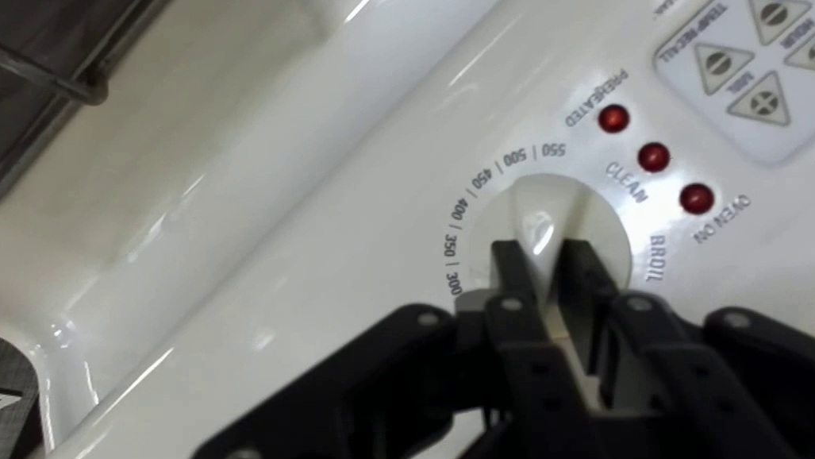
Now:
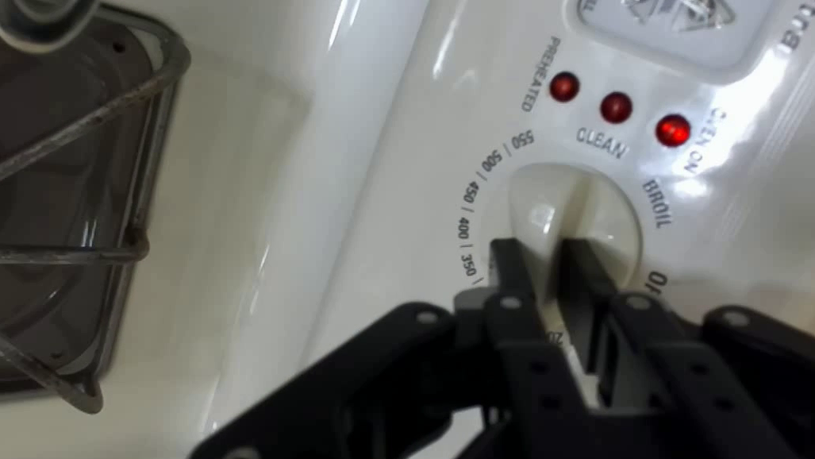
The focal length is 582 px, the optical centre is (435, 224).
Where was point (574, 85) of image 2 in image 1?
[623, 121]
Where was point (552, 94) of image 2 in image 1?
[600, 120]
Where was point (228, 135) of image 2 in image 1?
[235, 24]
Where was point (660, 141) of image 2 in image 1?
[681, 203]
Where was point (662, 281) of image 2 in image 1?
hidden
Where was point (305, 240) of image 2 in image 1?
[264, 161]
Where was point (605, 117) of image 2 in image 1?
[639, 162]
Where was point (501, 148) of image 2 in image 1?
[530, 149]
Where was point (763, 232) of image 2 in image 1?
hidden
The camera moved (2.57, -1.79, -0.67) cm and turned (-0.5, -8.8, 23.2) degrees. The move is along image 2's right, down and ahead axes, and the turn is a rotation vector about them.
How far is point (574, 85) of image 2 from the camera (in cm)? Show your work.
In image 1: (623, 121)
Lens distortion: small
Corrected for the turn = (623, 121) rotated by (0.5, 8.8, -23.2) degrees = (664, 22)
Shift in x = 664 − 574 = 90 px
Pixels from centre = 664 − 435 = 229 px
Depth = (focal length × move right − pixels from centre × move ahead) / shift = (582 × 2.57 − 229 × (-0.67)) / 90 = (1495.74 − (-153.43)) / 90 = 1649.17 / 90 = 18.3 cm
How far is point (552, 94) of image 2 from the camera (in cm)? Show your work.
In image 1: (600, 120)
Lens distortion: small
Corrected for the turn = (600, 120) rotated by (0.5, 8.8, -23.2) degrees = (640, 31)
Shift in x = 640 − 552 = 88 px
Pixels from centre = 640 − 435 = 205 px
Depth = (focal length × move right − pixels from centre × move ahead) / shift = (582 × 2.57 − 205 × (-0.67)) / 88 = (1495.74 − (-137.35)) / 88 = 1633.09 / 88 = 18.6 cm
